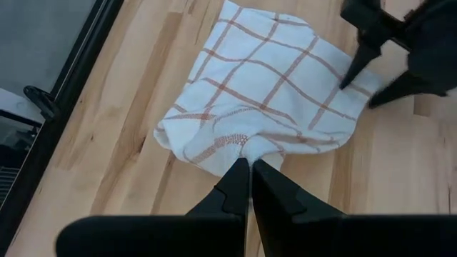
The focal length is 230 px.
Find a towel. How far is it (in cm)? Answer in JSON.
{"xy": [283, 93], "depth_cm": 30.0}
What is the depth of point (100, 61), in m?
0.40
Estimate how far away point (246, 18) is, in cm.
35.0
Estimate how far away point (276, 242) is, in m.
0.07
